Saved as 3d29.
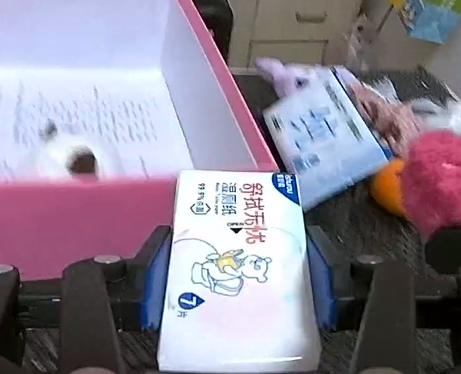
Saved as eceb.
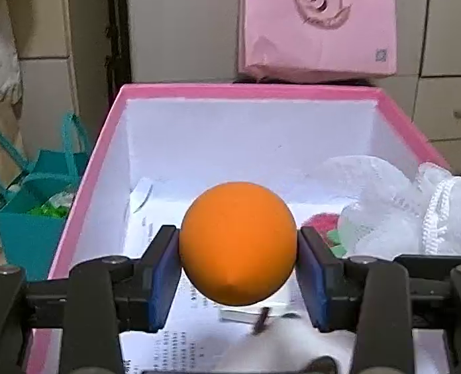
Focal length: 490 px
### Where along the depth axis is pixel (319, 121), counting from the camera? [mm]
383 millimeters

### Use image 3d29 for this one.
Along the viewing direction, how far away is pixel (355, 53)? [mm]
1356 millimeters

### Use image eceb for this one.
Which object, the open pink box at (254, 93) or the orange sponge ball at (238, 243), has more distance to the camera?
The open pink box

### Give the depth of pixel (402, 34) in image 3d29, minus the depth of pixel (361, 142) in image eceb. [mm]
844 millimeters

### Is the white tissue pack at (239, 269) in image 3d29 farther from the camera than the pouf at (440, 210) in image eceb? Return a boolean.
False

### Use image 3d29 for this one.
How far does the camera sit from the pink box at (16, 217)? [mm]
216 millimeters

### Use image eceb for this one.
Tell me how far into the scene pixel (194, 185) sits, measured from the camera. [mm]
412 millimeters

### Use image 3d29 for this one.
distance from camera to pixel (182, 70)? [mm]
412 millimeters

